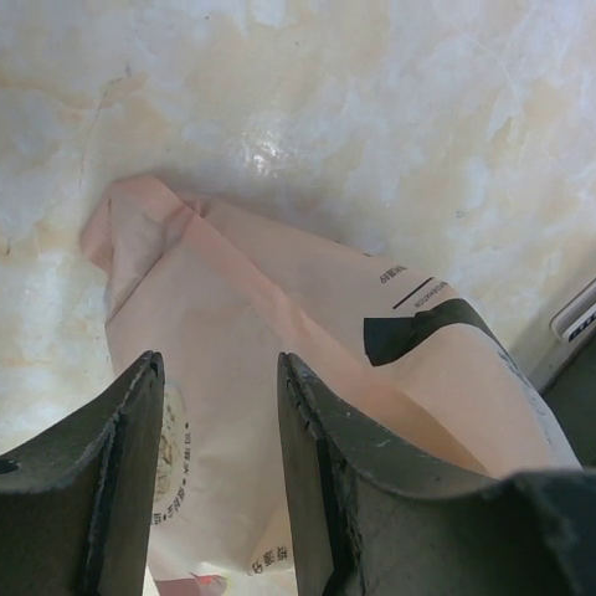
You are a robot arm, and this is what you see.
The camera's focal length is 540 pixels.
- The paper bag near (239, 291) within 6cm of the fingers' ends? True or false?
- true
